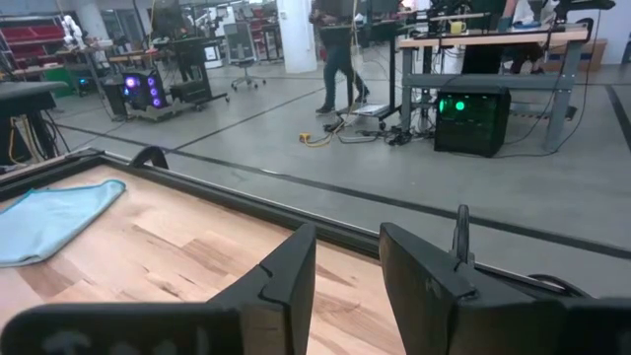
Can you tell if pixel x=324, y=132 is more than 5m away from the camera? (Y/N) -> N
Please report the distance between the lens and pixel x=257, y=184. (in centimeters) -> 235.6cm
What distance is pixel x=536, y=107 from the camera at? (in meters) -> 2.701m
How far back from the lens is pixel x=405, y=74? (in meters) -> 2.775m
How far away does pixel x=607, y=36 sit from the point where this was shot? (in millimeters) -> 4233mm
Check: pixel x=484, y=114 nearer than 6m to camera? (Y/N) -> Y
